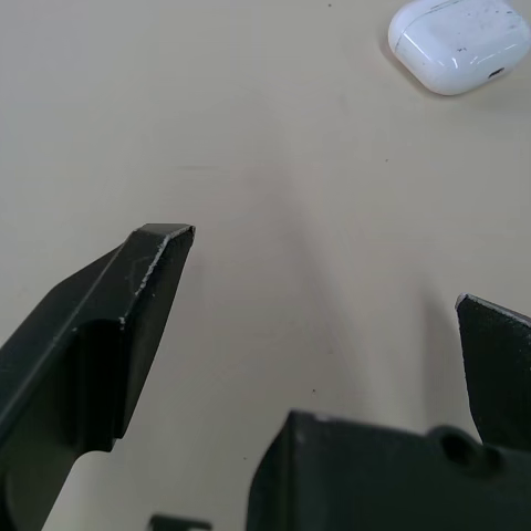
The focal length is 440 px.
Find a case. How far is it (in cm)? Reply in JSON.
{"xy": [458, 43], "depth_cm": 14.5}
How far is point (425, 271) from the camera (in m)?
0.121
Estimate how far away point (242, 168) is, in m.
0.136
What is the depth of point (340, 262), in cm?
12.2
